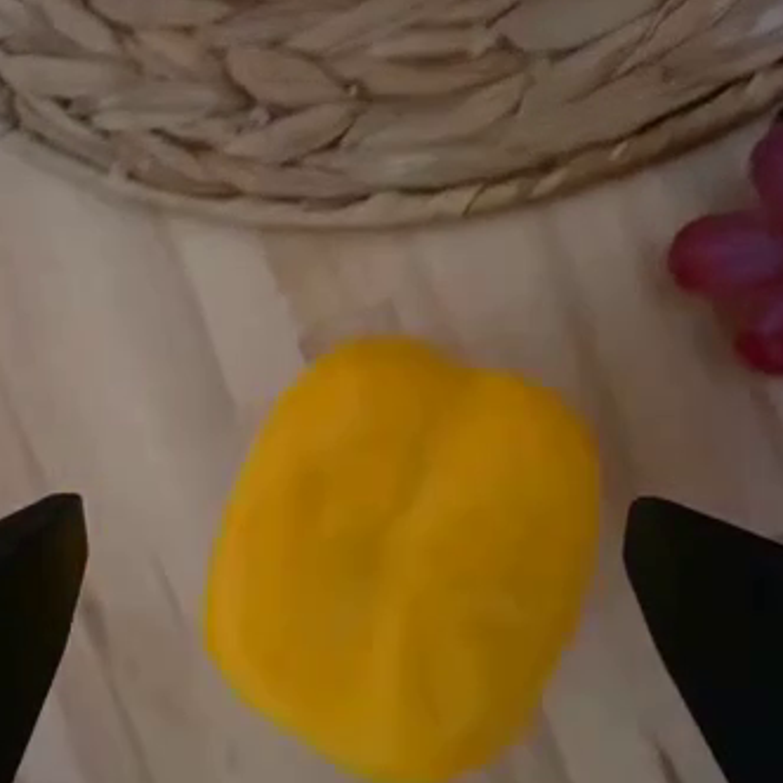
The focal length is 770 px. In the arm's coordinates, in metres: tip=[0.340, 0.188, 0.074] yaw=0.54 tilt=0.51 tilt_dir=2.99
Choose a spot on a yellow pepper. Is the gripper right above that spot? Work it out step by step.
Yellow pepper: at (404, 553)
Where the gripper would land: (403, 519)
Error right in the image ≈ 0.001 m
Error up in the image ≈ -0.005 m
Image right, in the arm's axes = (cos(yaw), sin(yaw)) = (cos(0.54), sin(0.54)) = (0.858, 0.514)
Image up, in the arm's axes = (-sin(yaw), cos(yaw)) = (-0.514, 0.858)
Move = error right × image right + error up × image up = 0.001 × (0.858, 0.514) + (-0.005) × (-0.514, 0.858) = (0.003, -0.004) m
New position = tip + move = (0.340, 0.188) + (0.003, -0.004) = (0.343, 0.184) m
Length of the move = √(0.003² + (-0.004)²) = 0.005 m
Lined up (within 0.02 m)? 0.005 < 0.02, so yes
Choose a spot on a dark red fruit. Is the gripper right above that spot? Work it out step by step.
Dark red fruit: at (734, 253)
Where the gripper would land: (403, 519)
Error right in the image ≈ 0.051 m
Error up in the image ≈ 0.045 m
Image right, in the arm's axes = (cos(yaw), sin(yaw)) = (cos(0.54), sin(0.54)) = (0.858, 0.514)
Image up, in the arm's axes = (-sin(yaw), cos(yaw)) = (-0.514, 0.858)
Move = error right × image right + error up × image up = 0.051 × (0.858, 0.514) + 0.045 × (-0.514, 0.858) = (0.021, 0.065) m
New position = tip + move = (0.340, 0.188) + (0.021, 0.065) = (0.361, 0.253) m
Length of the move = √(0.021² + 0.065²) = 0.068 m
Lined up (within 0.02 m)? 0.068 ≥ 0.02, so no
